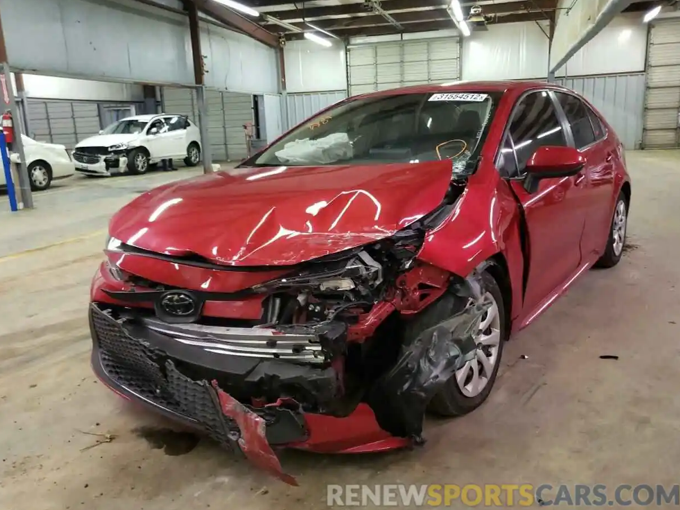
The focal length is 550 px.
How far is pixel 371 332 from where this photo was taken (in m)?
1.78

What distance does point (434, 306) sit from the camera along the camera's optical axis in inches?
77.9

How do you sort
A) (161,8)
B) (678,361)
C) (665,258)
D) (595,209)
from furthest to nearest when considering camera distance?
(161,8), (665,258), (595,209), (678,361)

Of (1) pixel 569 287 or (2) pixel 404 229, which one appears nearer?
(2) pixel 404 229

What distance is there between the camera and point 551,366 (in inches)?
108

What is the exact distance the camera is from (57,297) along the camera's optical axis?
4.09 meters

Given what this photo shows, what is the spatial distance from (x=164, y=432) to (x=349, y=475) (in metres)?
0.83

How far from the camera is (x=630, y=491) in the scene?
1858 millimetres

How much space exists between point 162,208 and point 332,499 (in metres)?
1.26

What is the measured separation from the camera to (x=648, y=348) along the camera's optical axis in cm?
293

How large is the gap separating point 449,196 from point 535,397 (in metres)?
1.03

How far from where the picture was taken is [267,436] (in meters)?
1.70

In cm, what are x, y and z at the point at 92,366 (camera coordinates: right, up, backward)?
(-104, -47, -231)

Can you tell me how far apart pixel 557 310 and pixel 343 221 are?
2184mm

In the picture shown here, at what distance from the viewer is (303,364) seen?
5.57 feet

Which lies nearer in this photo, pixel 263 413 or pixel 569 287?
pixel 263 413

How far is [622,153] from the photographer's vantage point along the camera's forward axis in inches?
168

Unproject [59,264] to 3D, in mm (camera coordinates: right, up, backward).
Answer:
(-2610, -84, -5100)

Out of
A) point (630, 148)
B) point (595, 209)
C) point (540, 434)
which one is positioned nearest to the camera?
point (540, 434)

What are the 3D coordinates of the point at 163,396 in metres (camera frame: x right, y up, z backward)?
(-0.62, -0.50, -1.93)

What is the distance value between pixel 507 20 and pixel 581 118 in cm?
1537

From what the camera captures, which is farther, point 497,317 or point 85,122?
point 85,122

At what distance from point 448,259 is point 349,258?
0.37m
